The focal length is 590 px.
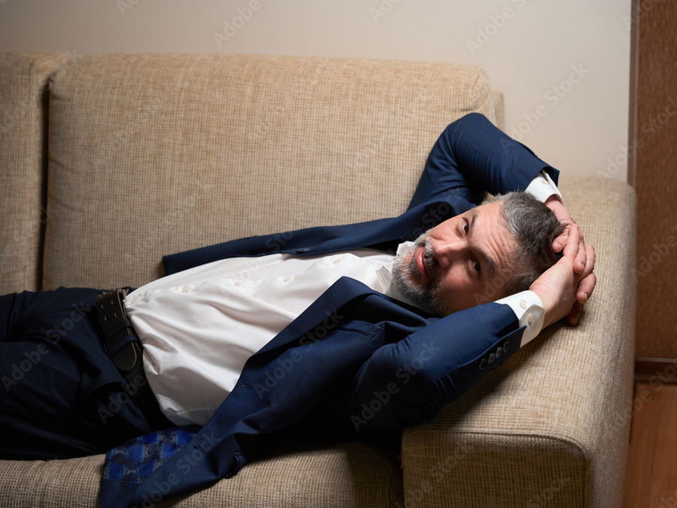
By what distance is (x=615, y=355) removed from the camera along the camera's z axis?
1150mm

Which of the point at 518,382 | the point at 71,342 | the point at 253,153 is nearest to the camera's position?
the point at 518,382

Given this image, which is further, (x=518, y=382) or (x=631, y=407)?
(x=631, y=407)

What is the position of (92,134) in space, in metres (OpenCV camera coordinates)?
(-0.67, -0.33, 1.63)

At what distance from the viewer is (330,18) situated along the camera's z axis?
5.98 ft

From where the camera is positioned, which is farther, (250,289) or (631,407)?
(631,407)

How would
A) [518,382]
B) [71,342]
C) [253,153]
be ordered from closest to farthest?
[518,382]
[71,342]
[253,153]

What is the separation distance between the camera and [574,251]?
1.17 m

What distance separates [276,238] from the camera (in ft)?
4.95

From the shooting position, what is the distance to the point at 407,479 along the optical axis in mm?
973

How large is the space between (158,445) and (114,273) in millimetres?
603

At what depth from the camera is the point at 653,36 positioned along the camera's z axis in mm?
1716

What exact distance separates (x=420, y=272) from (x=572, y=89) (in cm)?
88

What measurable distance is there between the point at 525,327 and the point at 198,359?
0.67m

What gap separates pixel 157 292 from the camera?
1415 mm

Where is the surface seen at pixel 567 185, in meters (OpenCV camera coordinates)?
(0.63, -0.19, 1.63)

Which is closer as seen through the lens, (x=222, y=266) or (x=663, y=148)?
(x=222, y=266)

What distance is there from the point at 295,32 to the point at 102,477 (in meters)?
1.38

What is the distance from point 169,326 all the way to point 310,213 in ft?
1.54

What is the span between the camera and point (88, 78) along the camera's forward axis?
1663 mm

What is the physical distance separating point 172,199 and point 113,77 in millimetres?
400

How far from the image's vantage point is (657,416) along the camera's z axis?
6.20 ft

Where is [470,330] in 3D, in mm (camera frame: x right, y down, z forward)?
(213, 125, 965)
